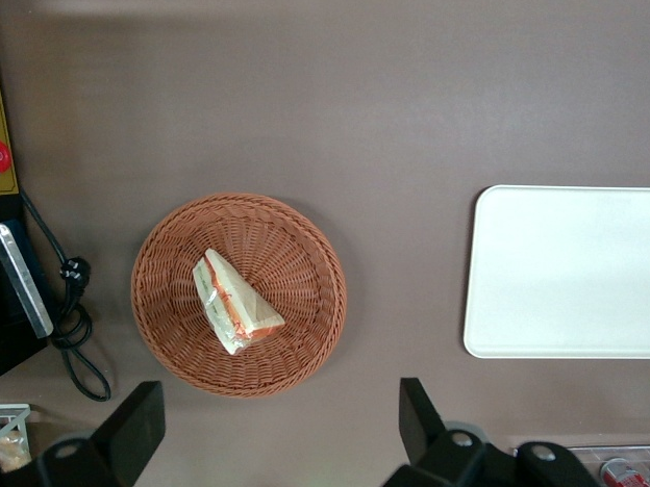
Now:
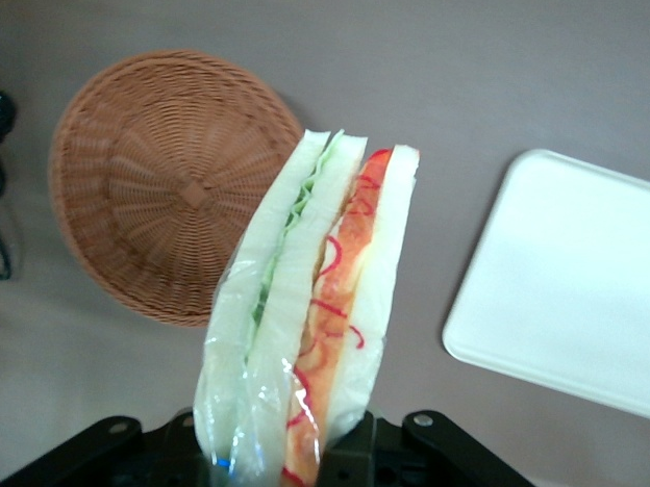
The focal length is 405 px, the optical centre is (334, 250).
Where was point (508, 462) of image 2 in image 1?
[547, 428]
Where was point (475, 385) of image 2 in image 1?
[501, 374]
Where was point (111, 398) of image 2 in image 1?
[213, 471]
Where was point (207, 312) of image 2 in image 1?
[280, 379]
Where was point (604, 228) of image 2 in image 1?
[560, 226]
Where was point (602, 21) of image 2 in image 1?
[507, 84]
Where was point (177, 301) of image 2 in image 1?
[252, 377]
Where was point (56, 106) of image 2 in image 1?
[119, 255]
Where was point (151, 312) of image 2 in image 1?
[235, 392]
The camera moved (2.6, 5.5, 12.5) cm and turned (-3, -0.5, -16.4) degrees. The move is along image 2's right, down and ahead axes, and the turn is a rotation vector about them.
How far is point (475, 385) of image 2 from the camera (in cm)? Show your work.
Match in image 1: (501, 374)
Lens distortion: small
Without the rotation = (501, 374) rotated by (3, 0.5, 16.4) degrees = (464, 393)
Shift in x = 464 - 475 = -11 px
Pixels from centre = 464 - 334 = 130 px
Depth = (focal length × move right - pixels from centre × move ahead) / shift = (405 × 2.6 - 130 × 12.5) / (-11) = (1053 - 1625) / (-11) = -572 / (-11) = 52.0 cm
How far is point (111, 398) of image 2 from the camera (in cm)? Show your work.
Match in image 1: (213, 471)
Lens distortion: small
Without the rotation = (213, 471) rotated by (3, 0.5, 16.4) degrees = (167, 403)
Shift in x = 167 - 111 = 56 px
Pixels from centre = 167 - 334 = -167 px
Depth = (focal length × move right - pixels from centre × move ahead) / shift = (405 × 2.6 - (-167) × 12.5) / 56 = (1053 - (-2087.5)) / 56 = 3140.5 / 56 = 56.1 cm
